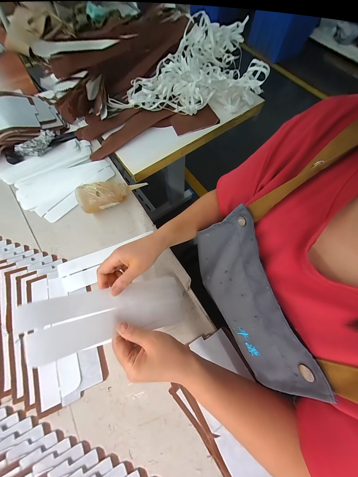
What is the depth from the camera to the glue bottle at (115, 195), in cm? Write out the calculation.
Edges: (75, 196), (147, 184)
Real size parallel to the image plane ≈ 17.8 cm
Size in pixels = sqrt((147 - 75)^2 + (196 - 184)^2) = 73 px
Focal length ≈ 150 px
Distance = focal length * real size / size in pixels = 150 * 17.8 / 73 = 36.6 cm
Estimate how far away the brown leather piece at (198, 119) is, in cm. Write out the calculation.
Edges: (172, 126), (215, 113)
Real size parallel to the image plane ≈ 14.1 cm
Size in pixels = sqrt((215 - 172)^2 + (126 - 113)^2) = 45 px
Distance = focal length * real size / size in pixels = 150 * 14.1 / 45 = 47.0 cm
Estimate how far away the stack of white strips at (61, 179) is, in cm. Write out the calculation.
Edges: (17, 200), (89, 144)
Real size parallel to the image plane ≈ 25.5 cm
Size in pixels = sqrt((89 - 17)^2 + (200 - 144)^2) = 91 px
Distance = focal length * real size / size in pixels = 150 * 25.5 / 91 = 42.0 cm
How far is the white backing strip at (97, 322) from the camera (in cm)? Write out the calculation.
Edges: (25, 337), (181, 289)
Real size parallel to the image plane ≈ 24.3 cm
Size in pixels = sqrt((181 - 25)^2 + (337 - 289)^2) = 163 px
Distance = focal length * real size / size in pixels = 150 * 24.3 / 163 = 22.4 cm
